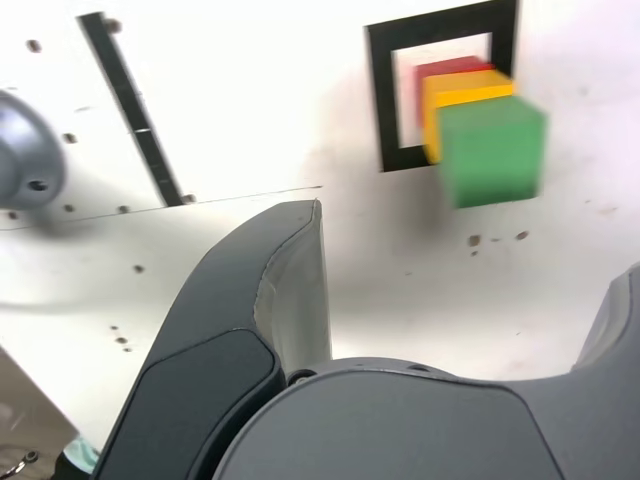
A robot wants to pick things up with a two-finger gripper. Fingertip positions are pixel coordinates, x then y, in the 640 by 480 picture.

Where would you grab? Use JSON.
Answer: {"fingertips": [[424, 191], [550, 87]]}

